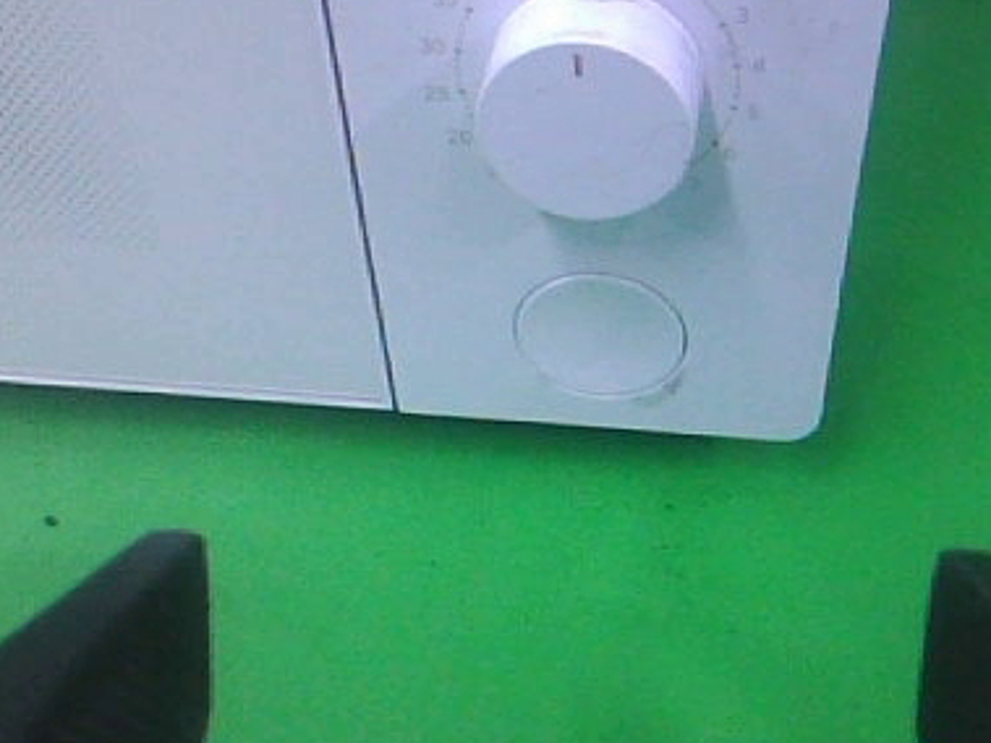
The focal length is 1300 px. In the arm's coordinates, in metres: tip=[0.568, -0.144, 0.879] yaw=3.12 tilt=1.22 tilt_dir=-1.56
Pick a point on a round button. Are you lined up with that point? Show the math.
Round button: pixel (605, 336)
Where the gripper would land if lowered vertically: below the image
Error right in the image ≈ 0.002 m
Error up in the image ≈ 0.123 m
Image right, in the arm's axes = (cos(yaw), sin(yaw)) = (cos(3.12), sin(3.12)) = (-1.000, 0.022)
Image up, in the arm's axes = (-sin(yaw), cos(yaw)) = (-0.022, -1.000)
Move = error right · image right + error up · image up = 0.002 · (-1.000, 0.022) + 0.123 · (-0.022, -1.000) = (-0.005, -0.123) m
Target = tip + move = (0.568, -0.144) + (-0.005, -0.123) = (0.563, -0.267) m
Distance to move = √((-0.005)² + (-0.123)²) = 0.123 m
Lined up (within 0.02 m)? 0.123 ≥ 0.02, so no
